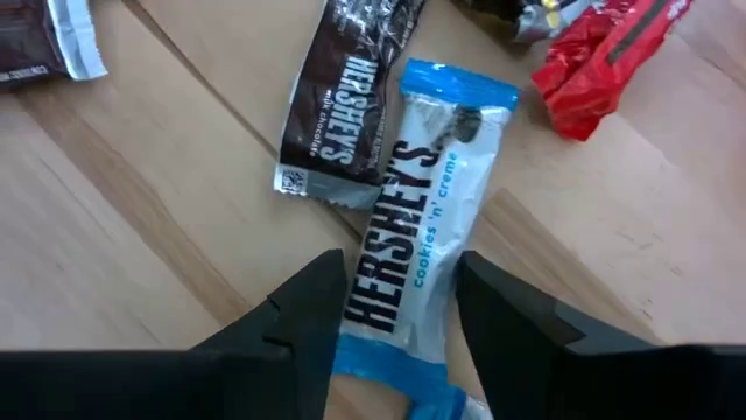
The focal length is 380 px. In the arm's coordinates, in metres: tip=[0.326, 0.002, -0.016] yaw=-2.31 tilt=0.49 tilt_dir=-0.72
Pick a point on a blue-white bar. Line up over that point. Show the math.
Blue-white bar: at (427, 239)
Where the gripper would land: (407, 272)
Gap right in the picture ≈ 0.004 m
Gap up in the picture ≈ 0.009 m
Picture right, in the arm's axes = (cos(yaw), sin(yaw)) = (cos(-2.31), sin(-2.31)) = (-0.674, -0.739)
Picture up, in the arm's axes = (-sin(yaw), cos(yaw)) = (0.739, -0.674)
Move = gap right × picture right + gap up × picture up = 0.004 × (-0.674, -0.739) + 0.009 × (0.739, -0.674) = (0.004, -0.009) m
Goal = tip + move = (0.326, 0.002) + (0.004, -0.009) = (0.330, -0.007) m
Distance to move = √(0.004² + (-0.009)²) = 0.010 m
Lined up to begin with (within 0.02 m)? 0.010 < 0.02, so yes
